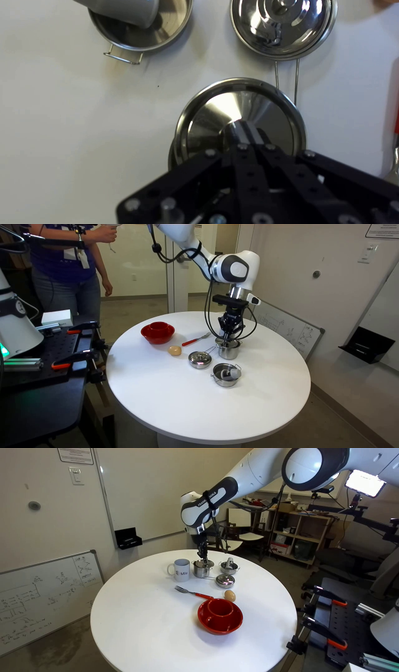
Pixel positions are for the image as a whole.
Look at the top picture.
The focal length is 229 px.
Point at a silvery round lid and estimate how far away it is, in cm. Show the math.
Position in the image: (212, 124)
Edges: (175, 127), (299, 112)
Size in pixels = √((299 − 175)² + (127 − 112)²) = 125 px
Real size ≈ 9.9 cm
Distance from the camera = focal length × real size / size in pixels = 229 × 9.9 / 125 = 18.1 cm
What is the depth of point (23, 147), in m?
0.252
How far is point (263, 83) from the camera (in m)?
0.183
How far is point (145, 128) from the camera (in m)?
0.245
